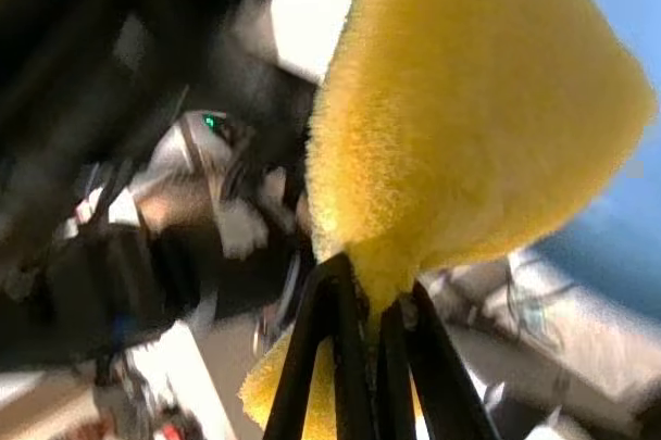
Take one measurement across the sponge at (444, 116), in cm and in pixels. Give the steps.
Actual span ≈ 5.2 cm
Edges: (350, 15), (550, 231)
Apparent span = √((550 − 350)² + (231 − 15)²) = 294 px
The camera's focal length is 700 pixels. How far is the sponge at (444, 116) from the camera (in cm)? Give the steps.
Distance from the camera = focal length × actual span / apparent span = 700 × 5.2 / 294 = 12.4 cm
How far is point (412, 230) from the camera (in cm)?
11.4
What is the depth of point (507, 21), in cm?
11.5
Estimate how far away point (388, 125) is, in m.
0.11
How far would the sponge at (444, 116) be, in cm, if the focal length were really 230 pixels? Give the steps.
Distance from the camera = focal length × actual span / apparent span = 230 × 5.2 / 294 = 4.1 cm
